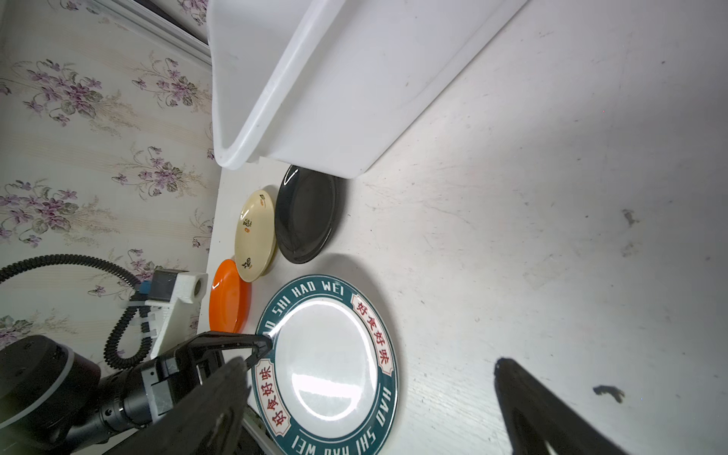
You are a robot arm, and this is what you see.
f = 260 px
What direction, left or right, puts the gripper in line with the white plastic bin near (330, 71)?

Left

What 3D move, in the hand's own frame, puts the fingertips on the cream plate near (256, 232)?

Left: 20.5 centimetres, down: 13.9 centimetres, forward: 36.1 centimetres

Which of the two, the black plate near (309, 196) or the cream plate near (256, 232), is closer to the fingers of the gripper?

The black plate

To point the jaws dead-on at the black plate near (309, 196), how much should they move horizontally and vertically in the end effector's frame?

Left: 8.1 centimetres, down: 4.4 centimetres

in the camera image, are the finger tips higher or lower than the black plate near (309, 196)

Lower

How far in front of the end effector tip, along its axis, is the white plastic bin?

13.0 centimetres

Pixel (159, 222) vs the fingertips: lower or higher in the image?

Higher

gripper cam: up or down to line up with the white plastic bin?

Up

